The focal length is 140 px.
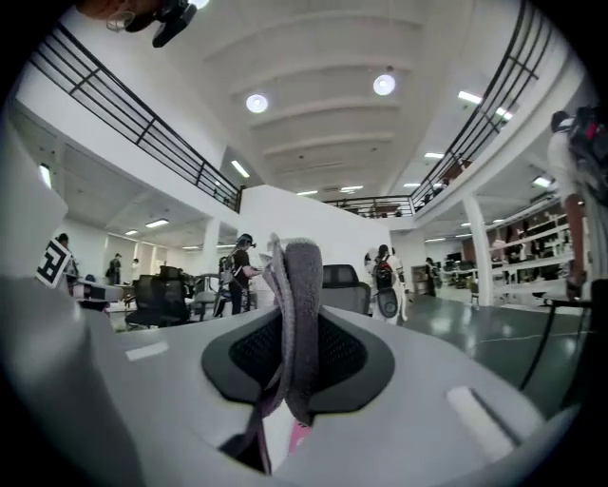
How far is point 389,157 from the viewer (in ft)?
18.199

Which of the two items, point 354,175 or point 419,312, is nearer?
point 419,312

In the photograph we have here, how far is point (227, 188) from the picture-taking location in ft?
12.552

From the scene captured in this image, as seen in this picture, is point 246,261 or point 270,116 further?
point 270,116

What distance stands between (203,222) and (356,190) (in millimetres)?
7611

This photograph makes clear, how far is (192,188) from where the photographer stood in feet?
8.120

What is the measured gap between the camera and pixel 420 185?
4.068m

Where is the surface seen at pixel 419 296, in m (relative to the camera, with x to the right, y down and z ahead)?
(4.289, 2.173, 4.171)

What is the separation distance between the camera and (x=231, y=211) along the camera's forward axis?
3.744 metres

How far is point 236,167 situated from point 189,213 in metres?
3.440

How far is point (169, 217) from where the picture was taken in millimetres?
3308

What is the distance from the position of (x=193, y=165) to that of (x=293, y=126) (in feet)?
13.069

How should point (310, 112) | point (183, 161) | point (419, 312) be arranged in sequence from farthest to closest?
1. point (310, 112)
2. point (419, 312)
3. point (183, 161)

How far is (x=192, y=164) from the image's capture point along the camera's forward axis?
2.626m

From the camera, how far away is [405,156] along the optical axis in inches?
184.18

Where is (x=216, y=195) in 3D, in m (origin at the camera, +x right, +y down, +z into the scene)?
(-2.430, -1.171, 3.631)

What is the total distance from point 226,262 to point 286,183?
267.97 inches

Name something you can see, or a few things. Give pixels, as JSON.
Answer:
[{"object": "cloth", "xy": [303, 315]}]
